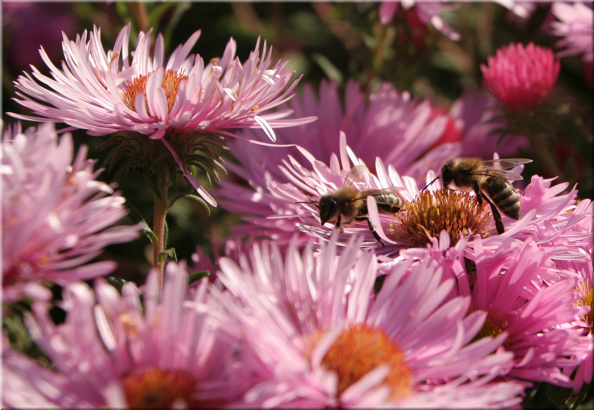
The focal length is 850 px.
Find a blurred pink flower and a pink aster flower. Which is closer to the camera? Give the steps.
Blurred pink flower: at (364, 136), depth ~ 15.1 cm
Pink aster flower: at (386, 225), depth ~ 12.1 cm
Comparison: 12.1 < 15.1
Closer to the camera: pink aster flower
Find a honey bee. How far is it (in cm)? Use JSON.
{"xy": [356, 202], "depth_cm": 11.4}
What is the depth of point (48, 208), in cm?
8.3
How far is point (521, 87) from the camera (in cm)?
14.1
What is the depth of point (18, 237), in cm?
8.3
